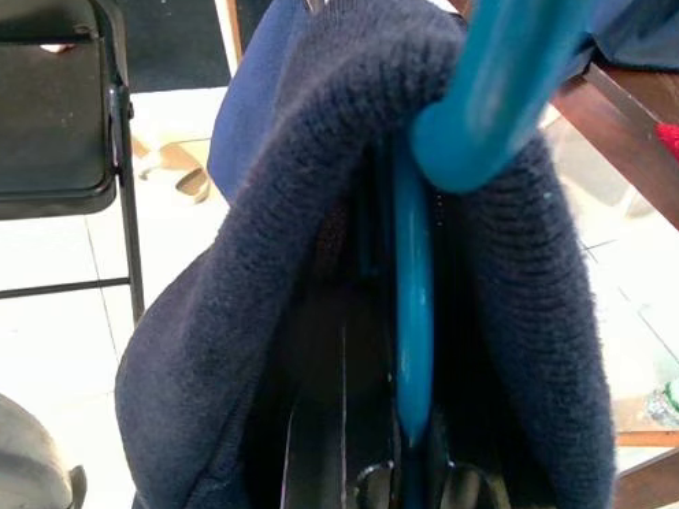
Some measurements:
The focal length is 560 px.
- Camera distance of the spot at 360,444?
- about 6.2 centimeters
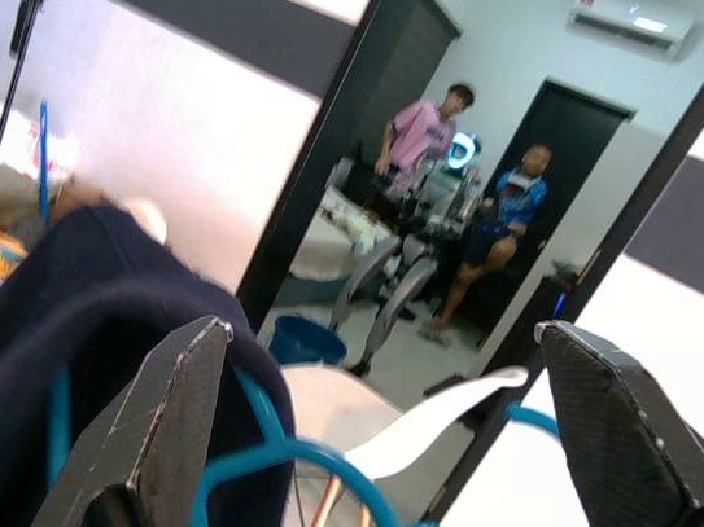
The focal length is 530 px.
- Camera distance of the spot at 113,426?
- about 7.2 centimeters
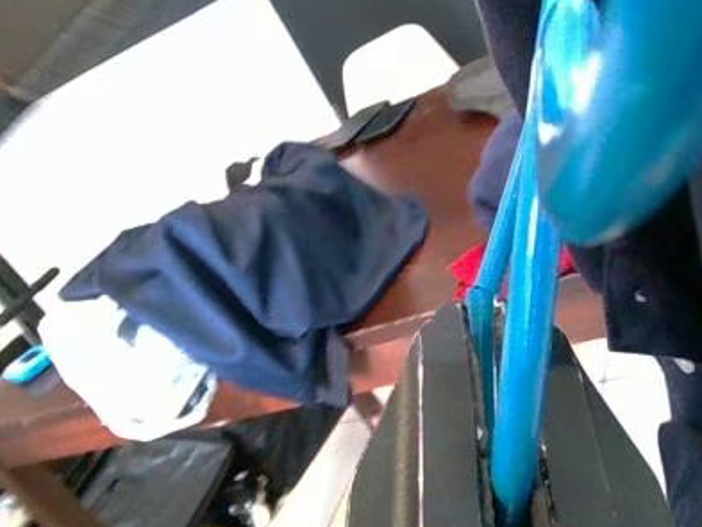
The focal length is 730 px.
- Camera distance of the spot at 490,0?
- about 11.7 centimeters
